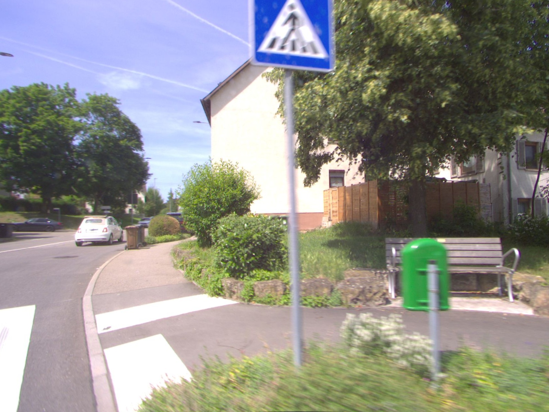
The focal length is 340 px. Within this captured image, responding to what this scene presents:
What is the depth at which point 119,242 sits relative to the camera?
2002 cm

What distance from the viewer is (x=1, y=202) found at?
44.1 m

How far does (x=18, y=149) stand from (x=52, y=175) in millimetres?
7669

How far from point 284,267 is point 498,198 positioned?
46.9ft

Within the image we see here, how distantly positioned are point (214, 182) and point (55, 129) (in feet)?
136

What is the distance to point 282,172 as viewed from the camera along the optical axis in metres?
19.0

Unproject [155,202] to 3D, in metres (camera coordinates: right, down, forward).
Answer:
(-27.99, -0.81, 81.64)

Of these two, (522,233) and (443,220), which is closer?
(522,233)

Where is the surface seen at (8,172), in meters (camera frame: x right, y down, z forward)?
(-30.63, -3.67, 41.22)

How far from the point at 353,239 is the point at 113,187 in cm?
4674

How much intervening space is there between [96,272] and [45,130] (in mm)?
40894

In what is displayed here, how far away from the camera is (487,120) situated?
19.3ft

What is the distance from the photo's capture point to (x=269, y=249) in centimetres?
613

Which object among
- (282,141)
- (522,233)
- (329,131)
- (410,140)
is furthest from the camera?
(282,141)

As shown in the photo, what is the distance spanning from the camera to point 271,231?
6.31 meters

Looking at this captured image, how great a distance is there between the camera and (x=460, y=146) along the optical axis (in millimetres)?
6452

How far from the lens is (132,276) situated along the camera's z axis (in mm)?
7961

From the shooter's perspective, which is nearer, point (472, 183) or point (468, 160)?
point (468, 160)

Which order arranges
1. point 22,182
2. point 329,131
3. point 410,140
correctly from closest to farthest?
1. point 329,131
2. point 410,140
3. point 22,182

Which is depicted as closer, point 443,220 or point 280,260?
point 280,260

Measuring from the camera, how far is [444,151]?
24.7 feet

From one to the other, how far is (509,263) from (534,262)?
58cm

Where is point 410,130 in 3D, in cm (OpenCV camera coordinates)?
(265, -141, 639)
